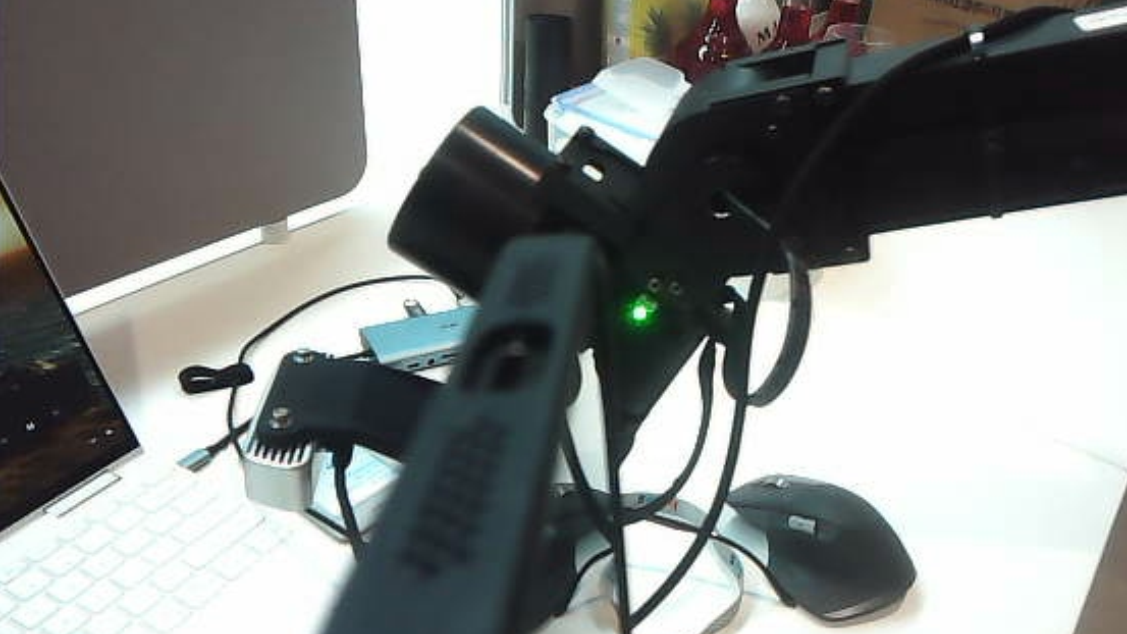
**Going to the black mouse after the laptop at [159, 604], would the gripper head left or right?
A: right
B: left**
A

**To shift a digital zoom from framing the black mouse to framing the laptop, which horizontal direction must the view pan in the image, left or right?
A: right
B: left**
B

